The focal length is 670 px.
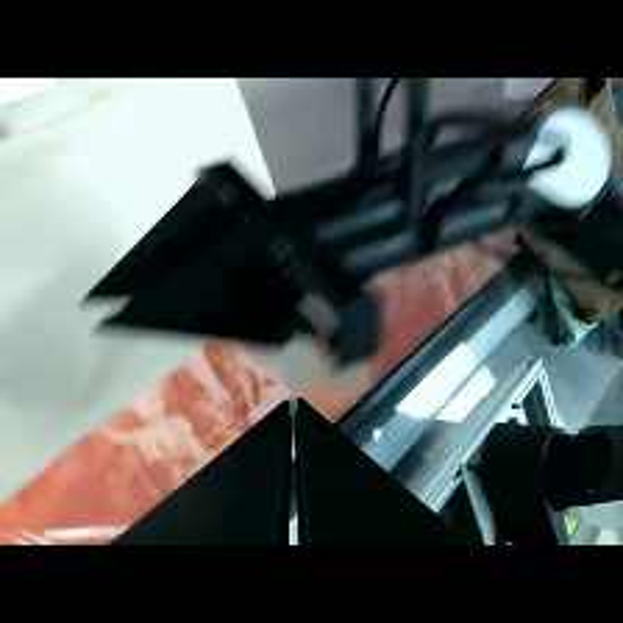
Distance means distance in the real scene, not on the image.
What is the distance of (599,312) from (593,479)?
0.33 meters

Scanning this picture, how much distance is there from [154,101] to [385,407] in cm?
36.9

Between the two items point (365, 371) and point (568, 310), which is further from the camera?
point (568, 310)

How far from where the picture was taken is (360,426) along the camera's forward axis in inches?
25.50

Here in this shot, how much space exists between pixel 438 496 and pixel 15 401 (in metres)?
0.45

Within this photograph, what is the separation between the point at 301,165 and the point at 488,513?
44.8cm

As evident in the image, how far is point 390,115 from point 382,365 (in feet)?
0.83

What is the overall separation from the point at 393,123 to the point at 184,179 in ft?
0.92

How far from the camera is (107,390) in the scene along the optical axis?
45.0 cm

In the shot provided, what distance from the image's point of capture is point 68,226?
16.77 inches

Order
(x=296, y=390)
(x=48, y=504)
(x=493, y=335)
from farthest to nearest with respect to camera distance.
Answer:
(x=493, y=335), (x=296, y=390), (x=48, y=504)

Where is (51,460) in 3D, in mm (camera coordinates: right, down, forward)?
(-151, 87, 422)

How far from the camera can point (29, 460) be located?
41.2 cm

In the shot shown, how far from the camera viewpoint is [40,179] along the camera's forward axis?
41.3 cm

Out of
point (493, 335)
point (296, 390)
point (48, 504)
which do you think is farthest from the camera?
point (493, 335)

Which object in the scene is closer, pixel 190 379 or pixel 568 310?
pixel 190 379

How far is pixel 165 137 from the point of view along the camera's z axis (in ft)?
1.57

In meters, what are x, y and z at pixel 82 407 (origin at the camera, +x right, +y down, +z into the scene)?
(-0.137, 0.056, 0.437)

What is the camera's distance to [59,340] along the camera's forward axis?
1.397 ft

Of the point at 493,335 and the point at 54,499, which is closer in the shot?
the point at 54,499

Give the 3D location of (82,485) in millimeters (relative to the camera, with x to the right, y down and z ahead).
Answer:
(-136, 107, 436)

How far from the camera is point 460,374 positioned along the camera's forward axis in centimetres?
75.9

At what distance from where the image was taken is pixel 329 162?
0.61 m
